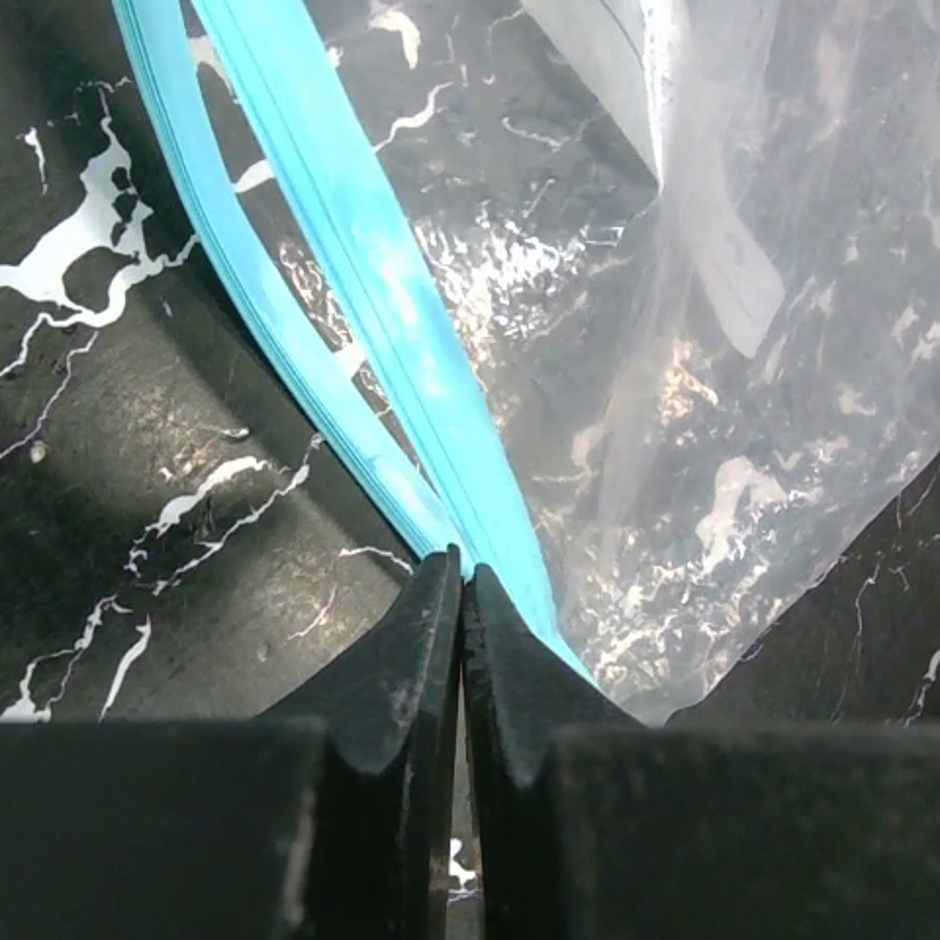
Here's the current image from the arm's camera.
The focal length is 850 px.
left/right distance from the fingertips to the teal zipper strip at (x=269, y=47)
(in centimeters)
left 2.7 cm
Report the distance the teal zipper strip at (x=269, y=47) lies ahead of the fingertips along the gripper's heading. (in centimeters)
4.4 cm
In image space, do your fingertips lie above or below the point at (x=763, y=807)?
above
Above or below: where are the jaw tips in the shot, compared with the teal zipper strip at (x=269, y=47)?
below
